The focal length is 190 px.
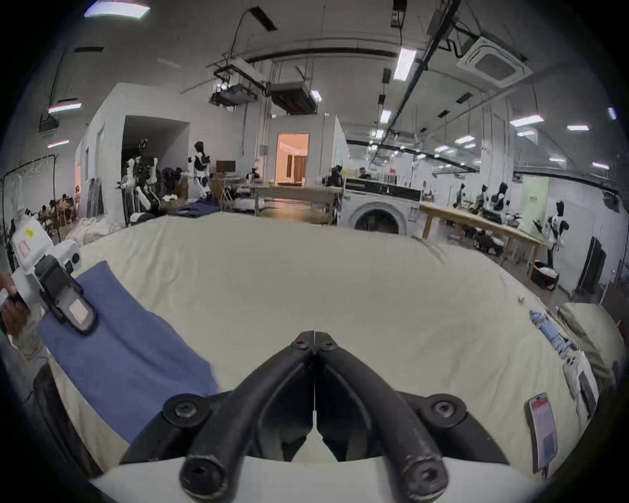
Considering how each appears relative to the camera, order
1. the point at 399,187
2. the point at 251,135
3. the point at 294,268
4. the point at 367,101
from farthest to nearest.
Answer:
the point at 367,101
the point at 251,135
the point at 399,187
the point at 294,268

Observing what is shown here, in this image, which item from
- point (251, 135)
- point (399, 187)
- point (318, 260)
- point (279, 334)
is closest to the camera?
point (279, 334)

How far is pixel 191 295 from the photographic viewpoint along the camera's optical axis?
324 millimetres

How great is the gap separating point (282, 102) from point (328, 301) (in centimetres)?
595.0

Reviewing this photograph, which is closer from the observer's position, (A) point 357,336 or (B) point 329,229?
(A) point 357,336

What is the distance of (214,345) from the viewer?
0.23 m

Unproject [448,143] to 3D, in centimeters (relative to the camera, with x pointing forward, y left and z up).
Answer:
(570.5, -573.0, 461.3)

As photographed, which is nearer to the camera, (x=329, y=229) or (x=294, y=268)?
(x=294, y=268)

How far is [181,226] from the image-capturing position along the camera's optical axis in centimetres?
74.2

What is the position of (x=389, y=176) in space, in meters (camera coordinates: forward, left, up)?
(1.573, -0.708, 0.712)

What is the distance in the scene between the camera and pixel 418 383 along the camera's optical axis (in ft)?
0.63

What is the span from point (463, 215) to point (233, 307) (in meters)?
1.55

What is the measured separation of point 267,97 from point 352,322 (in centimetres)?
722.6

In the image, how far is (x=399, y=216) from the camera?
1.28 meters

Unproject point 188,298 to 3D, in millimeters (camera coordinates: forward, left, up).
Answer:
(312, 253, -95)

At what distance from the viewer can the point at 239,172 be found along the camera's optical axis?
18.273 feet

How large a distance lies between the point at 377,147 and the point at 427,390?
8441 millimetres

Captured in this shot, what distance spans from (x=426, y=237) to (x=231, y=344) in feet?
4.89

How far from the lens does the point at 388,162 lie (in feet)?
22.41

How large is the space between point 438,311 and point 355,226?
110.5 centimetres

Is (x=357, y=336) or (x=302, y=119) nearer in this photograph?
(x=357, y=336)

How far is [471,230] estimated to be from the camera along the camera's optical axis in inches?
145.60

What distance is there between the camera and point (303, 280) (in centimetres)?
43.6
